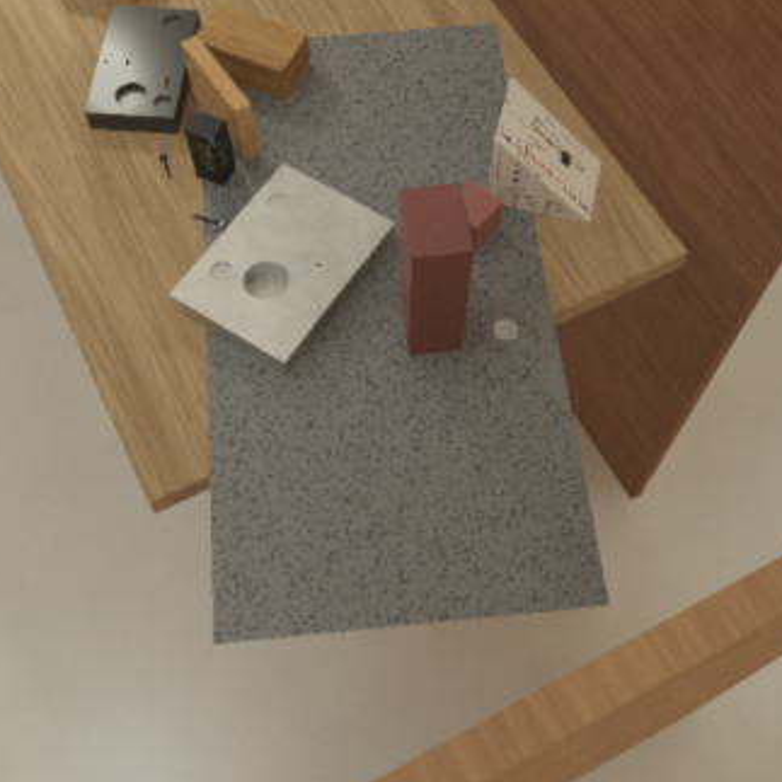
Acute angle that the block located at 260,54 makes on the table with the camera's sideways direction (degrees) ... 26 degrees
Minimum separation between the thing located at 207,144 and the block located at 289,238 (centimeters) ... 4.8 cm
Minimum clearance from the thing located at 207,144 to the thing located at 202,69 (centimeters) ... 1.3 cm
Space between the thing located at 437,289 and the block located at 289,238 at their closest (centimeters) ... 3.9 cm
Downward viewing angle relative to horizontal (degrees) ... 63 degrees
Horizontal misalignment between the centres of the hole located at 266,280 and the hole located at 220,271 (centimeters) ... 4.6 cm
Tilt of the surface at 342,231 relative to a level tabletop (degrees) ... 0 degrees
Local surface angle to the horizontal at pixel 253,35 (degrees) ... 0 degrees
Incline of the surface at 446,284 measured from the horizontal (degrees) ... 90 degrees
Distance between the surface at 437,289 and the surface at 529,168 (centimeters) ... 20.3 cm
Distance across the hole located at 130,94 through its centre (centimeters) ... 3.4 cm
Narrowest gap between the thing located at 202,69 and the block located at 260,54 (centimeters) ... 1.8 cm
